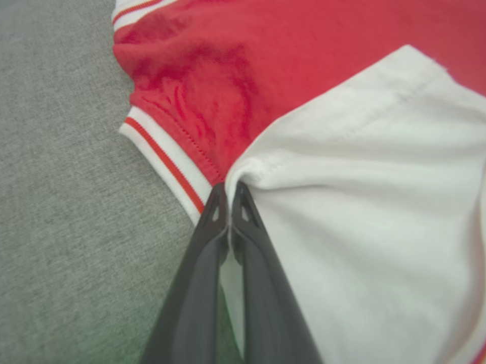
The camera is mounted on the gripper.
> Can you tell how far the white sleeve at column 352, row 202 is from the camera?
9.7 centimetres
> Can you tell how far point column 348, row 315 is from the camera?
8.7 centimetres
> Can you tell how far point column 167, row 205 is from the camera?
9.7 centimetres
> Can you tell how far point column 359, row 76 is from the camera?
11.3 centimetres
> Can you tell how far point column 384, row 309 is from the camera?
8.7 centimetres
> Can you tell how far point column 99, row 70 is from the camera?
11.8 centimetres
